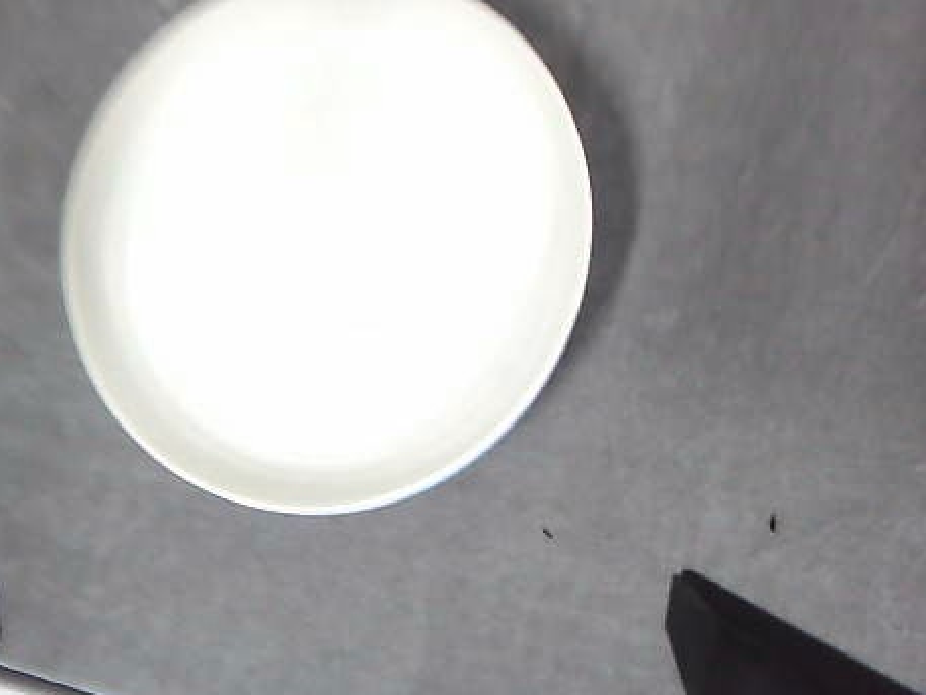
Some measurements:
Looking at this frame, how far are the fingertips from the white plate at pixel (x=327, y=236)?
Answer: 256 millimeters.
